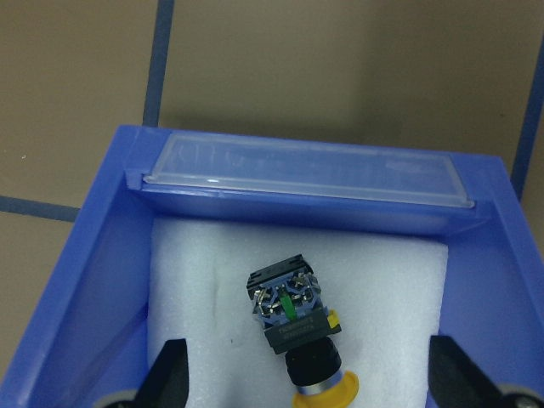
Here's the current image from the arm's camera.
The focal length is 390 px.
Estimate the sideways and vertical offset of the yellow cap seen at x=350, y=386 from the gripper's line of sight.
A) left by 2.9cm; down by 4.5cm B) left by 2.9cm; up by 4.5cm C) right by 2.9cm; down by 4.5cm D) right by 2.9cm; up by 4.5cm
C

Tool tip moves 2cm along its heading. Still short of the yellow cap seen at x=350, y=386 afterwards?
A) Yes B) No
A

